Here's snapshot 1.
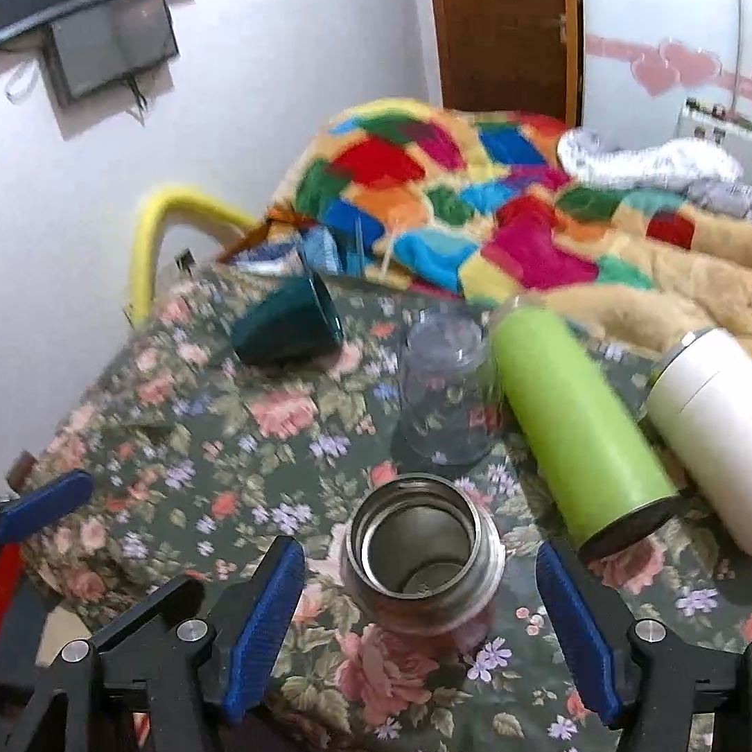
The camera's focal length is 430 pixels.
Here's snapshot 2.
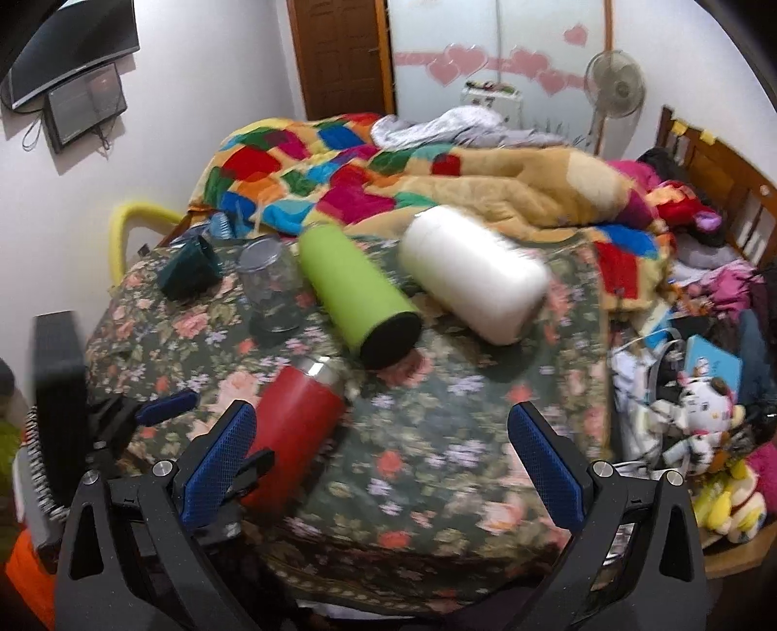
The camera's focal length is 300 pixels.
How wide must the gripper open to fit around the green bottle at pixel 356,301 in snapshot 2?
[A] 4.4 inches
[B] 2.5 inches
B
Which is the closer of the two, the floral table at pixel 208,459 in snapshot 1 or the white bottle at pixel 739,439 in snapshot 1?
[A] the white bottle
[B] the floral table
A
